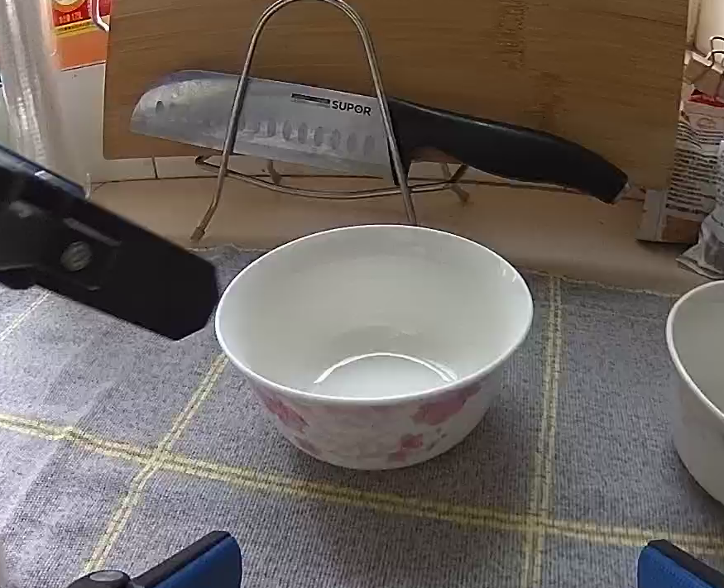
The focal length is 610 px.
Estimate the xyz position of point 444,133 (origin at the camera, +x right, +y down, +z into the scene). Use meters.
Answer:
(0.040, -0.082, 0.305)

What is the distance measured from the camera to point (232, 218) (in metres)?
0.397

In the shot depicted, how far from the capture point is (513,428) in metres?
0.225

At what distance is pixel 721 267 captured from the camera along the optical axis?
307 mm

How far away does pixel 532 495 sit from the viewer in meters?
0.197

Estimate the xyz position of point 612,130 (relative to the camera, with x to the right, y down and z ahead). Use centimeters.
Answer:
(12.8, -9.0, 29.8)

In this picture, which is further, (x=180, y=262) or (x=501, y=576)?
(x=501, y=576)

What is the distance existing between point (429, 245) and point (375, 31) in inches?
5.68

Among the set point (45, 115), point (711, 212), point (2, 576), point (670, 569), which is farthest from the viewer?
point (45, 115)

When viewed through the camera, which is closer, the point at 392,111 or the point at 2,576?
the point at 2,576

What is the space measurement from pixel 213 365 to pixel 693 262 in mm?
271

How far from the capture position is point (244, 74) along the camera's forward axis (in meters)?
0.325

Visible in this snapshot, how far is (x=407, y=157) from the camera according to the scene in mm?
318

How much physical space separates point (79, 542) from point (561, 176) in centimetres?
26.7

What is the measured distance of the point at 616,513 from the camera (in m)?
0.186

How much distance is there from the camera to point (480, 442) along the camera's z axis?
221 mm

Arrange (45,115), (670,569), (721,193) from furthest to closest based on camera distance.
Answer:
1. (45,115)
2. (721,193)
3. (670,569)

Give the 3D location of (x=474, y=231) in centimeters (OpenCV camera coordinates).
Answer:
(6.6, -3.8, 36.2)

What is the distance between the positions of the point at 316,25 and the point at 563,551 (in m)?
0.288

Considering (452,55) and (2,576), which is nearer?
(2,576)

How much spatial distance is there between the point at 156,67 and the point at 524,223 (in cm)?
24.9

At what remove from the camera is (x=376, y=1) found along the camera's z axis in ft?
1.029

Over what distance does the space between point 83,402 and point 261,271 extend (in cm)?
10.4
